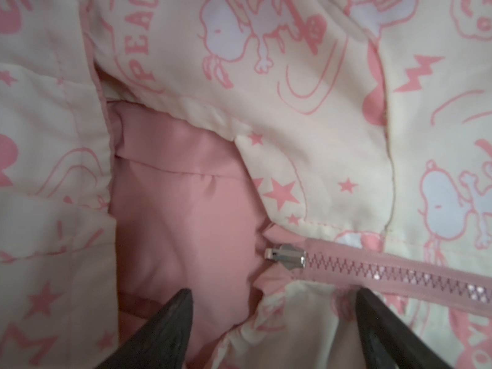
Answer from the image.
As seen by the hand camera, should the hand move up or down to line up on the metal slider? up
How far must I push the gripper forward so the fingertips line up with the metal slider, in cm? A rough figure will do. 1
